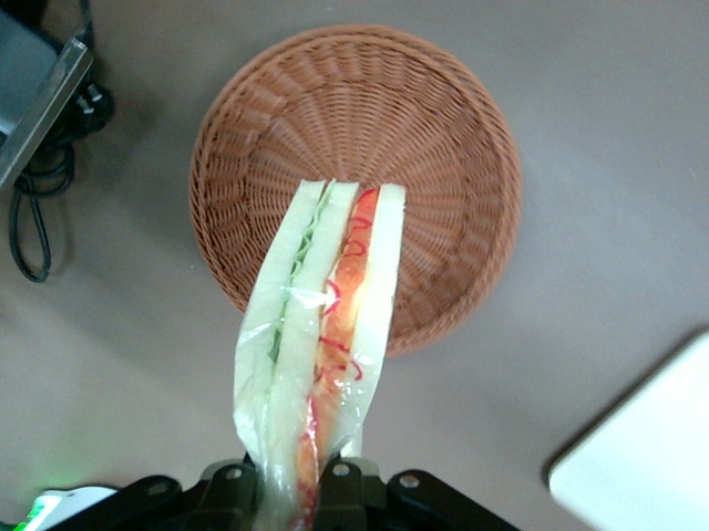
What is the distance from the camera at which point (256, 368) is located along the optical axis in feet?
0.44

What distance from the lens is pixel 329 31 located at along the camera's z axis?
1.132ft

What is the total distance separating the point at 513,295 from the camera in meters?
0.45

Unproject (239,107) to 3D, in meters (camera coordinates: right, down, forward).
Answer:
(-0.104, -0.144, 0.376)

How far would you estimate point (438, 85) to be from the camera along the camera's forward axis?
359 mm

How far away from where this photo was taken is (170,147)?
1.422ft

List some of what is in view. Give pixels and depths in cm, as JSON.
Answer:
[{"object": "tray", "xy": [648, 454], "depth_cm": 47.9}]

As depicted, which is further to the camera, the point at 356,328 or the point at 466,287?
the point at 466,287

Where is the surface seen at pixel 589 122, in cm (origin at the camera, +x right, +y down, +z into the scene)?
(21.6, -13.8, 39.6)

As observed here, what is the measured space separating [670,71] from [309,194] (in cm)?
38.3

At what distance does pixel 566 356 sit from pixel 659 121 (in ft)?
0.81

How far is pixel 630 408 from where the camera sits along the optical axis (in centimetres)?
46.6

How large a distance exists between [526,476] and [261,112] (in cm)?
49.5

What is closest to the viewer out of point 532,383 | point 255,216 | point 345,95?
point 345,95

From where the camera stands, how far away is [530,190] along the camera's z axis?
417mm

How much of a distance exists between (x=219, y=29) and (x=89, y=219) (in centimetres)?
24.3

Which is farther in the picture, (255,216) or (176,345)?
(176,345)

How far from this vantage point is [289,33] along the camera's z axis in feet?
1.30
